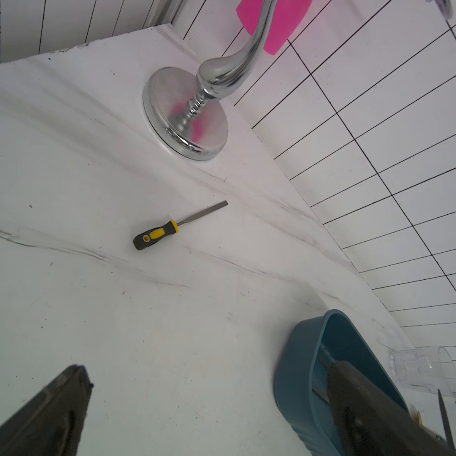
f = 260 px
<question>Is the chrome stand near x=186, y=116 within a radius of 20 inches around the gripper fingertips? Answer yes or no.</question>
<answer>yes</answer>
